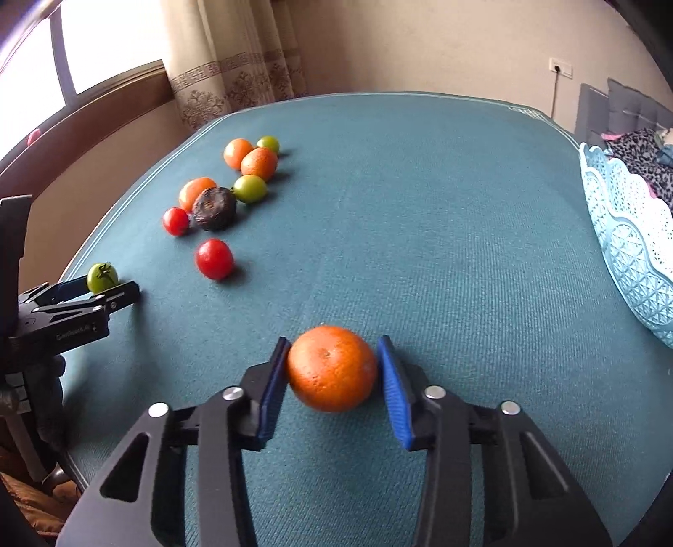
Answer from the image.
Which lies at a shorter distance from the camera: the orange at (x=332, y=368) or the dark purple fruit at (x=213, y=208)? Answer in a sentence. Of the two, the orange at (x=332, y=368) and the dark purple fruit at (x=213, y=208), the one nearest the camera is the orange.
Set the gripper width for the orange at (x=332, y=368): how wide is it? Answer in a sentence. Width-wise, the orange at (x=332, y=368) comes in at 1.5 inches.
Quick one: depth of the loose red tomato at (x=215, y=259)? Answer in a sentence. The z-distance from the camera to the loose red tomato at (x=215, y=259) is 6.4 inches.
